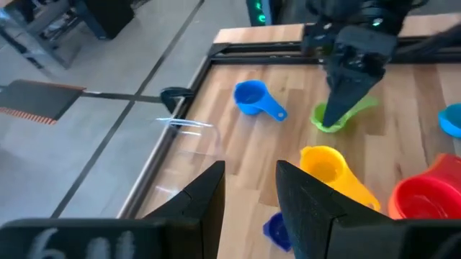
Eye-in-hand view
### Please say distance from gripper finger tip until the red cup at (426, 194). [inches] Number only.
14.2

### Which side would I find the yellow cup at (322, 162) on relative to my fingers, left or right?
right

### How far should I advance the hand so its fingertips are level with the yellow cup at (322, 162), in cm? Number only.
27.3

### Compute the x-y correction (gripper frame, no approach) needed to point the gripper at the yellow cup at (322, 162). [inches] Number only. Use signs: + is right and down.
[5.9, 5.4]

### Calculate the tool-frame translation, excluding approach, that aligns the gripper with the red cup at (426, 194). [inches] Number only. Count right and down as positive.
[10.7, 5.7]

